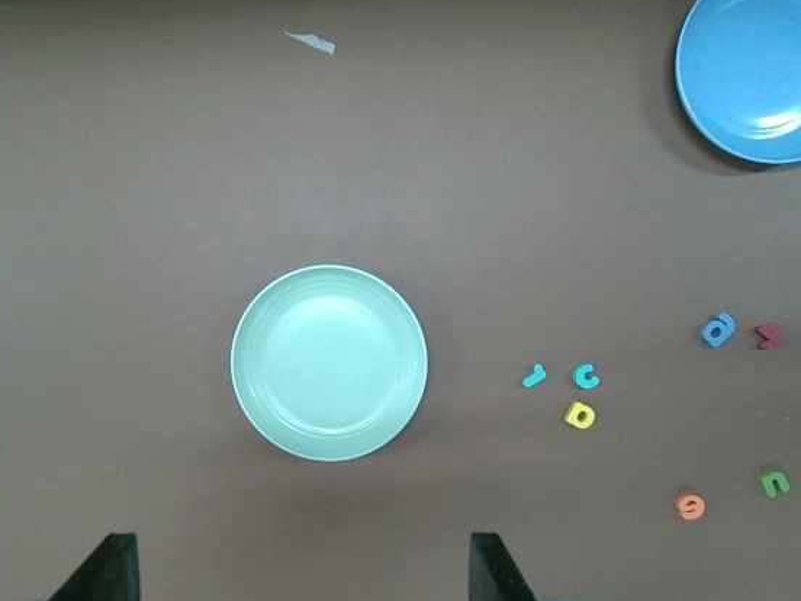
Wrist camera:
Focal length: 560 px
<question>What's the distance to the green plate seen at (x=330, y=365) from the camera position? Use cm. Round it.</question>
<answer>About 58 centimeters.</answer>
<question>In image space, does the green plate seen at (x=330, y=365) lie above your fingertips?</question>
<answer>Yes.</answer>
